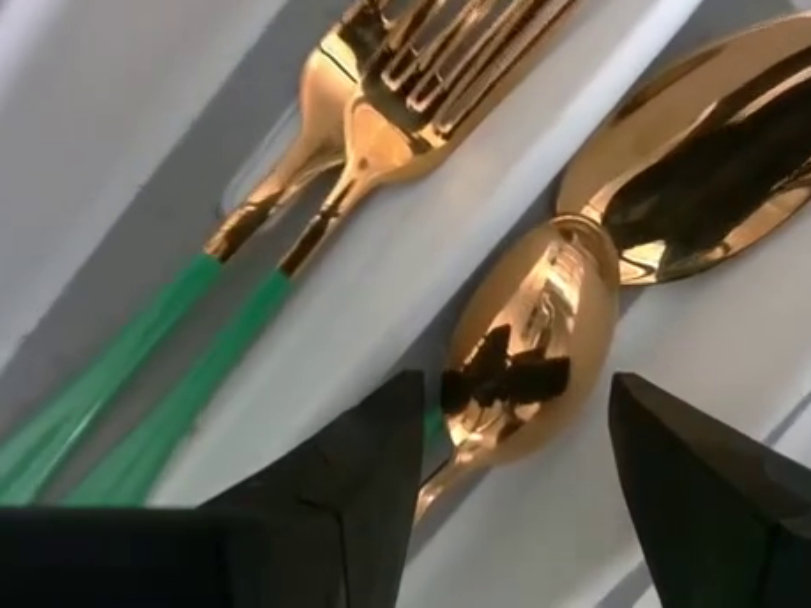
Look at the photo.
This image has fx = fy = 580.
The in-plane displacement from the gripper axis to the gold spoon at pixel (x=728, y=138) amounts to 0.036 m right and 0.046 m up.
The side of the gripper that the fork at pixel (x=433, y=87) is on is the left.
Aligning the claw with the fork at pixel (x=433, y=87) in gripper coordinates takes 0.016 m left and 0.054 m up.
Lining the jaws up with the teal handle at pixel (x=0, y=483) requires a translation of 0.101 m left and 0.018 m down.
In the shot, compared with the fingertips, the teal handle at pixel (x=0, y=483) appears lower.
